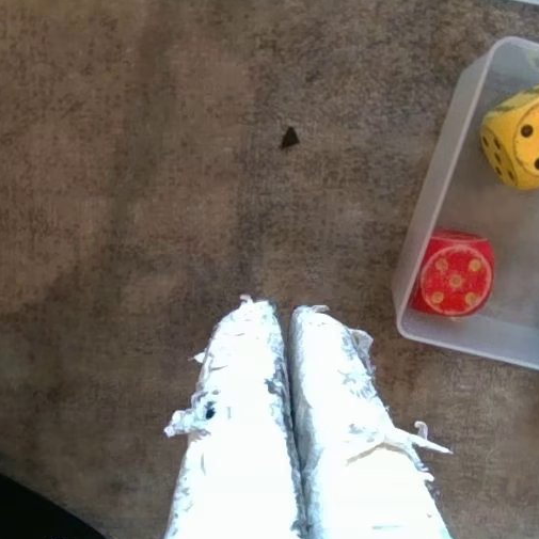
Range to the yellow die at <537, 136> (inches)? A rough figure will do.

16 inches.

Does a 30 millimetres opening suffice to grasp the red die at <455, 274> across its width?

No.

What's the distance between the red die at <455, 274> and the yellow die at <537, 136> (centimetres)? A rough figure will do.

9 centimetres.

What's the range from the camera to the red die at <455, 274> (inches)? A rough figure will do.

17 inches.

